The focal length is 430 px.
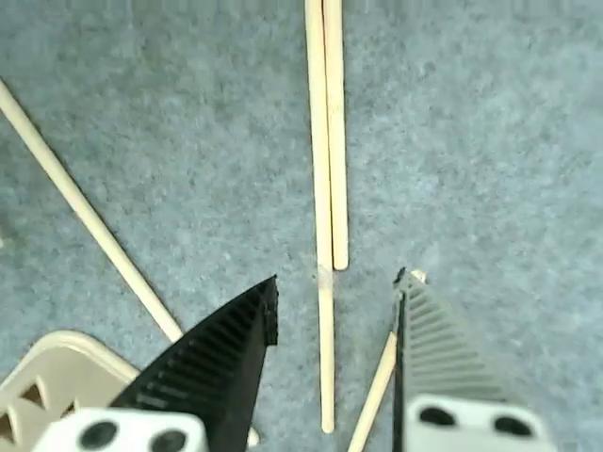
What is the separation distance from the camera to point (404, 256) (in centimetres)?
15.3

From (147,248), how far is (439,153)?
0.351 feet

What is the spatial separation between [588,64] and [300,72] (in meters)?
0.085

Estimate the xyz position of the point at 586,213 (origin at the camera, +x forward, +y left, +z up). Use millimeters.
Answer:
(144, -98, 3)

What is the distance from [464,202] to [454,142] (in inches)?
0.85

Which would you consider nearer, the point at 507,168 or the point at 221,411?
the point at 221,411

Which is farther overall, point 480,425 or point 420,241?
point 420,241

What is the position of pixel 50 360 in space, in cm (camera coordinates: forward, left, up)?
(18.9, 10.7, -6.1)

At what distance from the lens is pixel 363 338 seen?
0.170 m

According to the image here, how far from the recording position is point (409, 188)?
0.143m

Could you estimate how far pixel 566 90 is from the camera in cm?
12.9

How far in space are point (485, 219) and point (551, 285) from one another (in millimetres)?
38

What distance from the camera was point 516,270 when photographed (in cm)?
15.5

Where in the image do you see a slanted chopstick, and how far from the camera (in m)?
(86,212), 0.150 m

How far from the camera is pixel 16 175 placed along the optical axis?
0.497 ft

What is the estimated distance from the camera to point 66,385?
19.5 cm

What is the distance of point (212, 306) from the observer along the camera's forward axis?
165 mm

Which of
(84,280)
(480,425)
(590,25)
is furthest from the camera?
(84,280)
